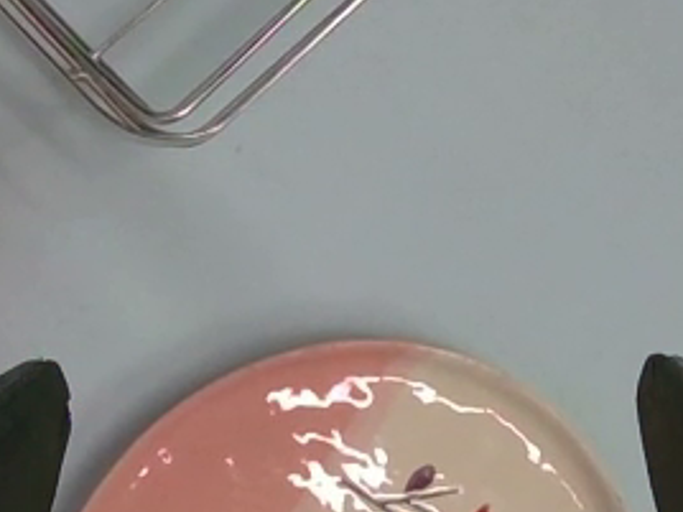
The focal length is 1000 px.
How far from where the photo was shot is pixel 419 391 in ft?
1.104

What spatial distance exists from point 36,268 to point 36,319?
0.016 meters

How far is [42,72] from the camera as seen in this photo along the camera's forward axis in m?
0.318

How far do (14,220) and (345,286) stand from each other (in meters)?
0.109

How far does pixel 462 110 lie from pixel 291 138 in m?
0.062

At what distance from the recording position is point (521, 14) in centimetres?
35.4

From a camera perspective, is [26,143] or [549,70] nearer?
[26,143]

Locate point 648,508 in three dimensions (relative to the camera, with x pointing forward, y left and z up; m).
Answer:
(0.364, -0.113, -0.093)

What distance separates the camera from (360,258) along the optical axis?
1.117 feet

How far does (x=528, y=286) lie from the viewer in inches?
13.92

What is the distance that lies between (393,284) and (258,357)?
0.053 meters

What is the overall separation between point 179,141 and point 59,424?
7.40 inches

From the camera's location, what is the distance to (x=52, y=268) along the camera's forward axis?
1.044 feet

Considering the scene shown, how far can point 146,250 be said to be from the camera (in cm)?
32.5

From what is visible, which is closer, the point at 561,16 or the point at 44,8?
the point at 44,8

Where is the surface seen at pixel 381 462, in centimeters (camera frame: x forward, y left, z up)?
(33.4, -1.3, -6.9)

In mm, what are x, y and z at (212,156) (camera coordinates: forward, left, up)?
(330, 42, 33)

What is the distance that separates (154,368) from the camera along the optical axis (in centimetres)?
32.5

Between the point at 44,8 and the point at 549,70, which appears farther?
the point at 549,70

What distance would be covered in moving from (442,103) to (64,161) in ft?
0.421

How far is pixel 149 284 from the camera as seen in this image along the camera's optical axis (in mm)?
325
